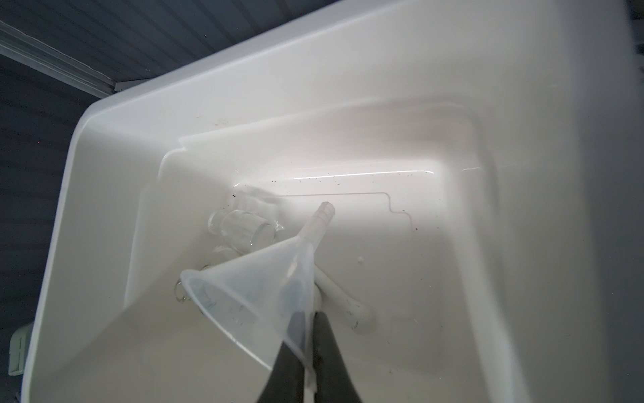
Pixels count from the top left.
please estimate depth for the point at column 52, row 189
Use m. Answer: It's 0.548 metres away.
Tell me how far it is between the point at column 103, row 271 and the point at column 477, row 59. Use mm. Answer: About 306 millimetres.
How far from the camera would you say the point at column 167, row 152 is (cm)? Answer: I'd say 24.1 centimetres.
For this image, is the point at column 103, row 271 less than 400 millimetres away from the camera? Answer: Yep
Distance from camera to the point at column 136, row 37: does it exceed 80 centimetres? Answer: Nope
